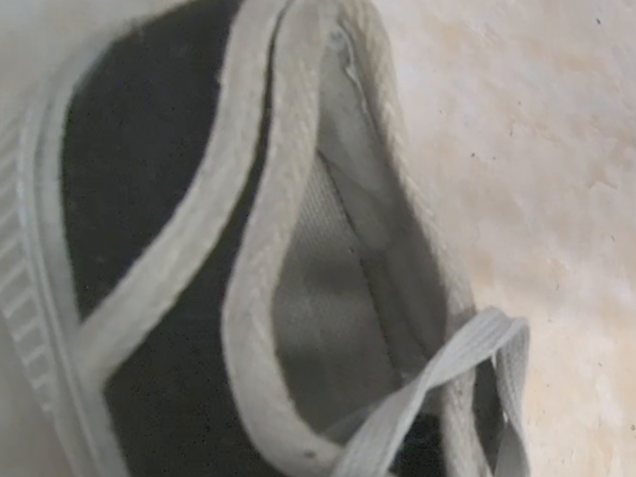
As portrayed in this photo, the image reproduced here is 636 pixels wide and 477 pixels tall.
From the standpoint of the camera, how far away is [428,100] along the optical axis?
22.8 centimetres

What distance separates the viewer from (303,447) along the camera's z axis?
3.62 inches

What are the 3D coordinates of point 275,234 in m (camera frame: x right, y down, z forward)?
(-0.005, 0.000, 0.099)

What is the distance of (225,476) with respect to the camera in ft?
0.33

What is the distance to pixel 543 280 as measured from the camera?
237 mm

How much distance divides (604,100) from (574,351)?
13.5 centimetres

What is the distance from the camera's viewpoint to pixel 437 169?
0.22 metres

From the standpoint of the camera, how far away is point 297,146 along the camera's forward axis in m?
0.10

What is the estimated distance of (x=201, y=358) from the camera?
0.325 ft

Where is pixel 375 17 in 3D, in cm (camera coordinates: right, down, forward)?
(1.1, -3.4, 10.6)

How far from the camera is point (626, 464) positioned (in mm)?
236

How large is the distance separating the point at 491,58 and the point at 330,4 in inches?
6.80

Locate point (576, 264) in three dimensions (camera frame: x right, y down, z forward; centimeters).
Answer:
(11.6, 1.1, 25.1)

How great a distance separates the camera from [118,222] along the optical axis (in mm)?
108
